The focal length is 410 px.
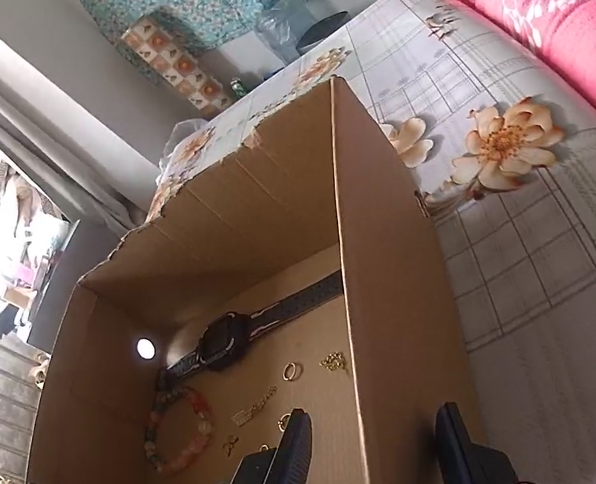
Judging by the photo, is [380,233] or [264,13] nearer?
[380,233]

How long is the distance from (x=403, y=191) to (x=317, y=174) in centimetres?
6.1

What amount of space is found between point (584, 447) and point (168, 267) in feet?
1.039

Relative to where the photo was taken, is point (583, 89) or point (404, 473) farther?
point (583, 89)

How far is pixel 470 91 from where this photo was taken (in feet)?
0.998

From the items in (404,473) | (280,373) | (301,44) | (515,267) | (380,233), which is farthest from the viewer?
(301,44)

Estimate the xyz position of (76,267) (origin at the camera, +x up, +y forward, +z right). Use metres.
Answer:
(-0.065, 1.562, -0.947)

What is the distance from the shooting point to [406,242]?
0.189 m

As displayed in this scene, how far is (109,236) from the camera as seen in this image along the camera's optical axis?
5.885 feet

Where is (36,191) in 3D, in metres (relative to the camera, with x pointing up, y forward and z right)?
(0.310, 1.720, -1.300)

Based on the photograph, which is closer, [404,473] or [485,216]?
[404,473]

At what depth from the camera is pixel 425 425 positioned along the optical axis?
11.4cm

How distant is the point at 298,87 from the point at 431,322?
1.646ft

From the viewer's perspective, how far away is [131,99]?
189.5cm

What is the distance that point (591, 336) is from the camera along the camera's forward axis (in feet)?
0.479

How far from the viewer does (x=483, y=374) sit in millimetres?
184

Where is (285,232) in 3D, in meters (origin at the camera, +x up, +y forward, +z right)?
(0.007, 0.304, -0.009)

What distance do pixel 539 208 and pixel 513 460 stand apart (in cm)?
14.0

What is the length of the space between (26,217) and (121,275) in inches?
76.38

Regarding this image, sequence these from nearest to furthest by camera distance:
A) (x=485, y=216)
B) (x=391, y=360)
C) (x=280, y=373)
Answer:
(x=391, y=360) → (x=485, y=216) → (x=280, y=373)

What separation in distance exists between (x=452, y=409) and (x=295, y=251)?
0.746 feet

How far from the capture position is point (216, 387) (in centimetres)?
31.1

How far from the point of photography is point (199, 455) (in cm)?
28.2
